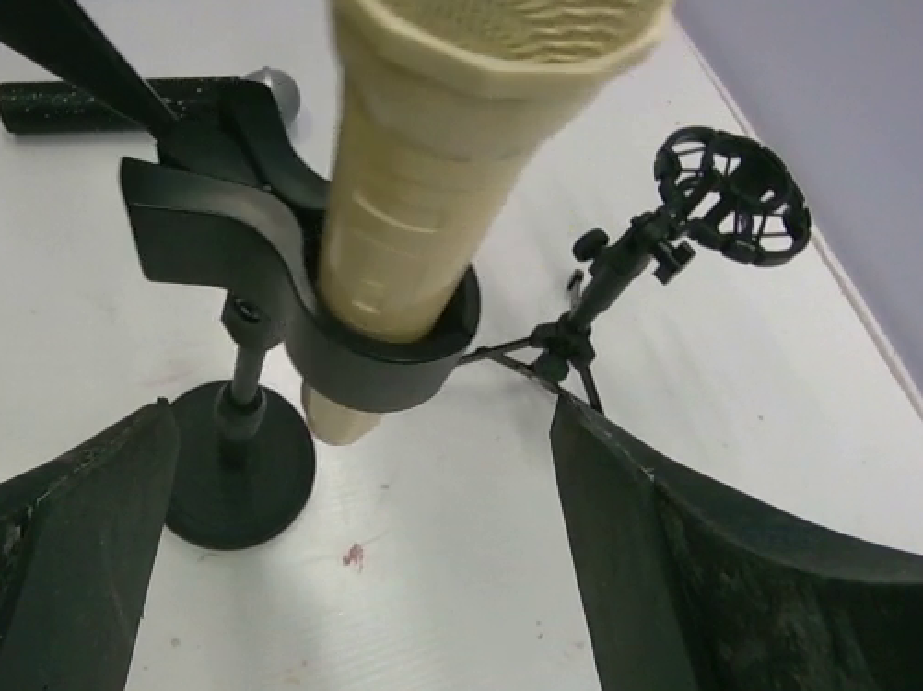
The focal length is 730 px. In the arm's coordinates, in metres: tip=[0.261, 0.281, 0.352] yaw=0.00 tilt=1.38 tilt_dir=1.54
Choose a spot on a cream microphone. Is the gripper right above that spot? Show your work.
Cream microphone: pixel (455, 61)
Going straight down, the gripper lands at: (292, 622)
Error right in the picture ~ 0.005 m
Error up in the picture ~ 0.029 m
Picture right, in the arm's axes = (cos(yaw), sin(yaw)) = (cos(0.00), sin(0.00)) = (1.000, 0.000)
Picture up, in the arm's axes = (-sin(yaw), cos(yaw)) = (0.000, 1.000)
Move = error right * picture right + error up * picture up = 0.005 * (1.000, 0.000) + 0.029 * (0.000, 1.000) = (0.005, 0.029) m
New position = tip + move = (0.261, 0.281) + (0.005, 0.029) = (0.266, 0.310) m
Length of the move = sqrt(0.005**2 + 0.029**2) = 0.029 m
Lined up (within 0.02 m)? 0.029 >= 0.02, so no
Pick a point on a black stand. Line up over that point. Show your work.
Black stand: pixel (247, 448)
Going straight down, the gripper lands at: (292, 622)
Error right in the picture ~ -0.034 m
Error up in the picture ~ 0.098 m
Picture right, in the arm's axes = (cos(yaw), sin(yaw)) = (cos(0.00), sin(0.00)) = (1.000, 0.000)
Picture up, in the arm's axes = (-sin(yaw), cos(yaw)) = (0.000, 1.000)
Move = error right * picture right + error up * picture up = -0.034 * (1.000, 0.000) + 0.098 * (0.000, 1.000) = (-0.034, 0.098) m
New position = tip + move = (0.261, 0.281) + (-0.034, 0.098) = (0.227, 0.379) m
Length of the move = sqrt((-0.034)**2 + 0.098**2) = 0.104 m
Lined up before moving (within 0.02 m)? 0.104 >= 0.02, so no
